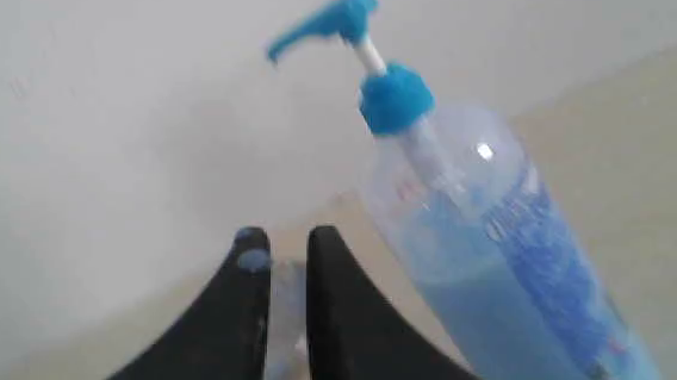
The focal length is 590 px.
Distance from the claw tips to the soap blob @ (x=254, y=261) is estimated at 0.7 inches.
